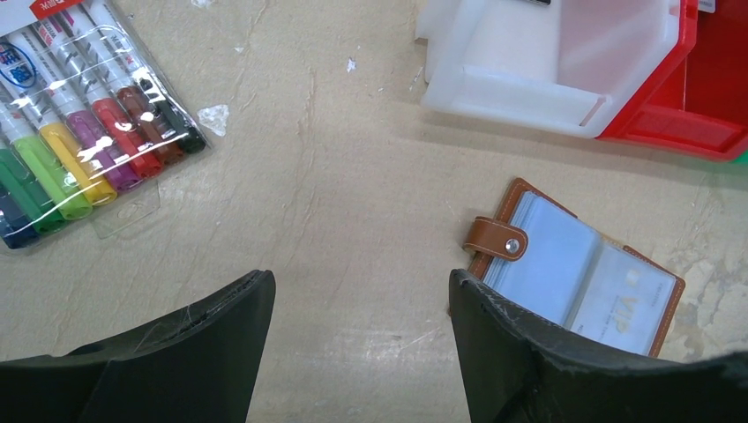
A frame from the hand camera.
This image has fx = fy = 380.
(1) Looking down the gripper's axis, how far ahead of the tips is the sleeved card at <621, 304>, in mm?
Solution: The sleeved card at <621, 304> is 49 mm ahead.
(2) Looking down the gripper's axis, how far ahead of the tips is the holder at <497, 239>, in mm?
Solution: The holder at <497, 239> is 64 mm ahead.
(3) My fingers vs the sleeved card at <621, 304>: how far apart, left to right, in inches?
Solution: About 7.0 in right.
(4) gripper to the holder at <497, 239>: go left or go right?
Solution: Right, as far as I can tell.
